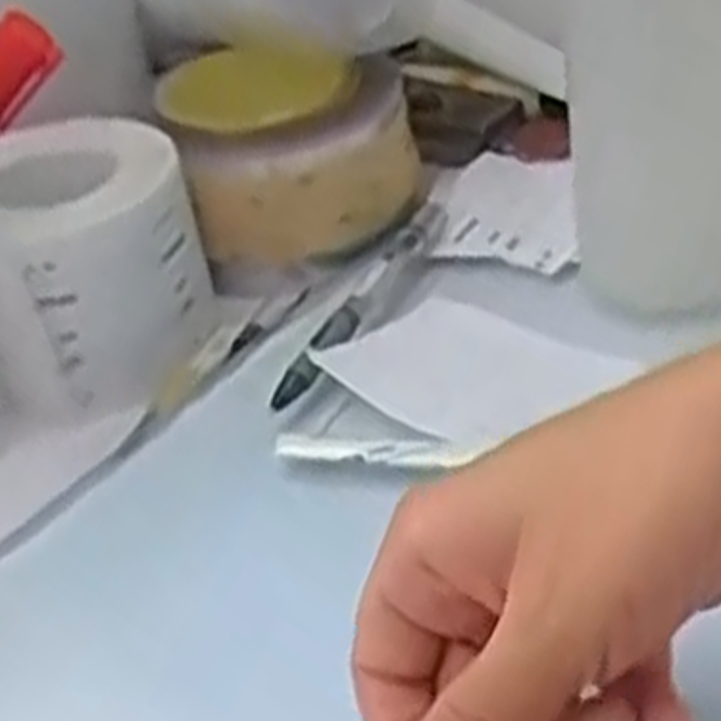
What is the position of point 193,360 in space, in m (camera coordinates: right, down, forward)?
(-0.064, 0.001, 0.561)

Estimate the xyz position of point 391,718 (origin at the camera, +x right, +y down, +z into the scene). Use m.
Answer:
(0.007, 0.086, 0.338)

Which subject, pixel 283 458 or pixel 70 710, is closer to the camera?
pixel 70 710

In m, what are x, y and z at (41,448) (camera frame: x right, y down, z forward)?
(-0.113, 0.032, 0.522)

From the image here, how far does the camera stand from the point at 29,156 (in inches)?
21.43

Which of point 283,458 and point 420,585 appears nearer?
point 420,585

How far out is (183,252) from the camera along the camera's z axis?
548mm

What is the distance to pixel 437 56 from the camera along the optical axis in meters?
0.70

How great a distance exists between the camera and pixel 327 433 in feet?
1.59

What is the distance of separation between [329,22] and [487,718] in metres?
0.36

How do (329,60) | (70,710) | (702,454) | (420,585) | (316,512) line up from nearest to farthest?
(702,454)
(420,585)
(70,710)
(316,512)
(329,60)

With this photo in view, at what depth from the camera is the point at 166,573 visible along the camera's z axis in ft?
1.48

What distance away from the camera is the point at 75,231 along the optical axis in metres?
0.52

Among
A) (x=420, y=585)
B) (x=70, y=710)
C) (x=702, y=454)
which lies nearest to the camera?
(x=702, y=454)

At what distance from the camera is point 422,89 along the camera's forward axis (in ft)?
2.35

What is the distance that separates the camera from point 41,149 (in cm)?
55.0

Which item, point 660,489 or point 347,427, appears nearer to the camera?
point 660,489

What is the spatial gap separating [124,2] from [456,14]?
0.15 meters

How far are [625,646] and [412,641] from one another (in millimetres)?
61

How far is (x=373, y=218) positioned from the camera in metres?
0.58

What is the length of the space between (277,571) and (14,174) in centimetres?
18.9

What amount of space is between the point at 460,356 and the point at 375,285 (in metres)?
0.06

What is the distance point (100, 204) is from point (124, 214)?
0.02 meters
